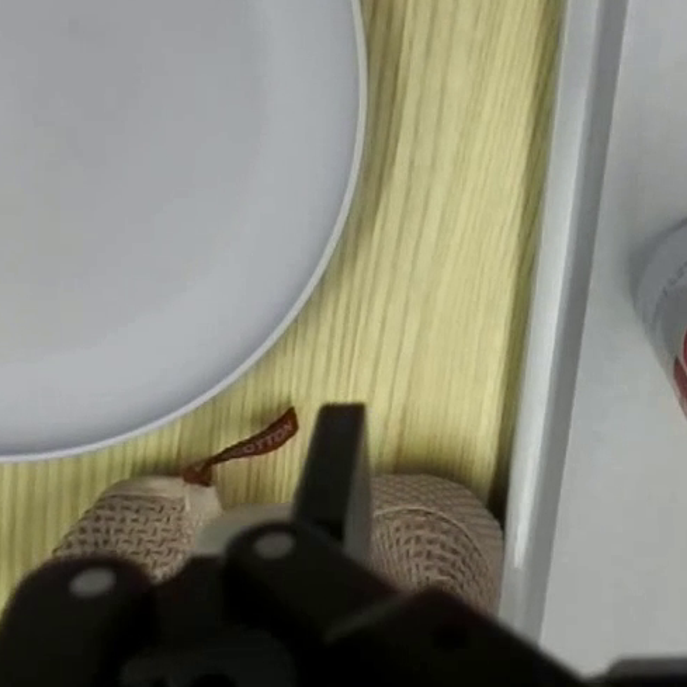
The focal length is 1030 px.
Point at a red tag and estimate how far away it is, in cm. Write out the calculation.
Location: (283, 427)
Opposite edges: (190, 482), (297, 420)
Apparent span = √((297 − 190)² + (482 − 420)²) = 124 px
Real span ≈ 4.2 cm
Depth = focal length × real span ÷ apparent span = 1030 × 4.2 ÷ 124 = 34.9 cm
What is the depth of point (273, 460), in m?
0.374
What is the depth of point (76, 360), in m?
0.351
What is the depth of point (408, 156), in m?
0.332
